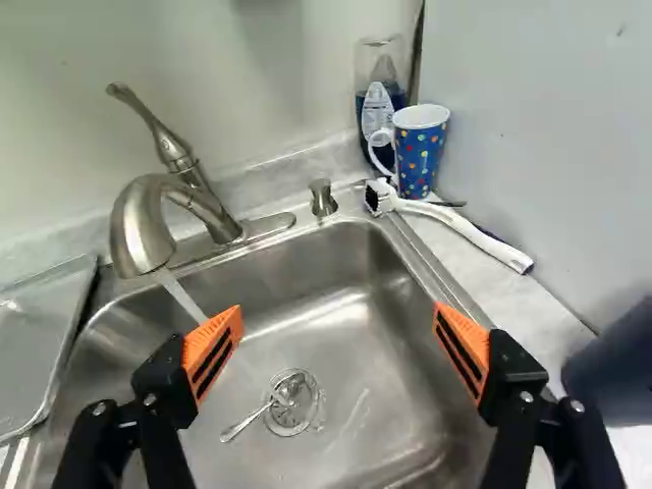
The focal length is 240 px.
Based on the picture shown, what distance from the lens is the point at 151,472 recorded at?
3.08 inches

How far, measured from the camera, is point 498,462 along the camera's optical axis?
0.264 ft

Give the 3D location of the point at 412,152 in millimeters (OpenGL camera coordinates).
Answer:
(123, 165, -389)

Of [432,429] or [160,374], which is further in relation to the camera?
[432,429]

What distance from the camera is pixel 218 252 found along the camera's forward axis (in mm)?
448

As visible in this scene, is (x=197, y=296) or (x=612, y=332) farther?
(x=197, y=296)

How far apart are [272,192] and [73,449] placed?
0.480 metres

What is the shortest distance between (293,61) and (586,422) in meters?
0.522

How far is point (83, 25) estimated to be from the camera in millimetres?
292

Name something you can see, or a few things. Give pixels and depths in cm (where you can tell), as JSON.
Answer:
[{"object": "white brush", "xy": [458, 222], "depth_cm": 38.3}, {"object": "spoon", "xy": [248, 421], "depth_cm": 45.1}, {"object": "faucet", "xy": [143, 229], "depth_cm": 20.4}, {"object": "clear bottle", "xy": [379, 91]}, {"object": "blue dotted cup", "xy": [420, 158], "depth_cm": 39.4}, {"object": "sink", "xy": [356, 295], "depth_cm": 55.4}]

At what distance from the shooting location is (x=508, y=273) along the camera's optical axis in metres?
0.337

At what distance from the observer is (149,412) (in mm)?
97

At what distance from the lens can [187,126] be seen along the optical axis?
41.1 cm

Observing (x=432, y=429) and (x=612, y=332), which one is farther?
(x=432, y=429)

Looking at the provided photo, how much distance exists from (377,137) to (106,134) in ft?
1.454

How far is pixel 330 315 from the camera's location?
547 mm

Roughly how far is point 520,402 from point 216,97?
518 millimetres

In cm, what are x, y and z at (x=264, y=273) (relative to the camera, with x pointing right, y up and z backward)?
(-14.2, -3.7, -48.2)
